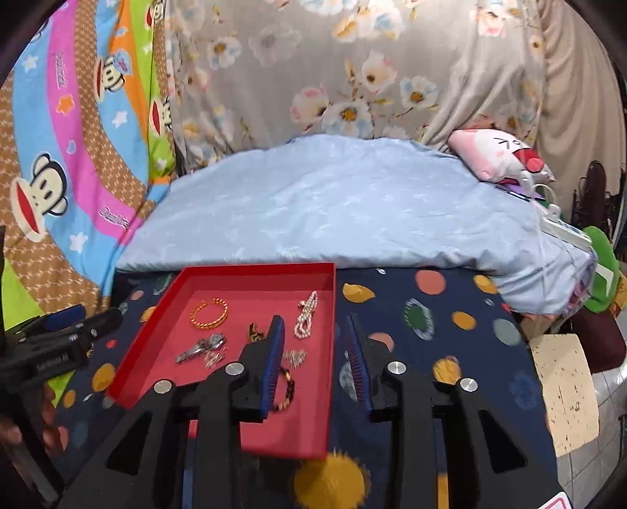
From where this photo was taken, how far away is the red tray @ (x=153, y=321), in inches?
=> 10.6 in
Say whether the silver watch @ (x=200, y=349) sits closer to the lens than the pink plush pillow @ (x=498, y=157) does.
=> yes
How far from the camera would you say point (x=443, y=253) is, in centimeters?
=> 35.0 cm
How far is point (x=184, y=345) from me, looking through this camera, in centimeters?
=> 28.5 cm
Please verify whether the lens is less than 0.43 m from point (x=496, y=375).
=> yes
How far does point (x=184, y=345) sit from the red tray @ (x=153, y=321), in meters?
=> 0.054 m
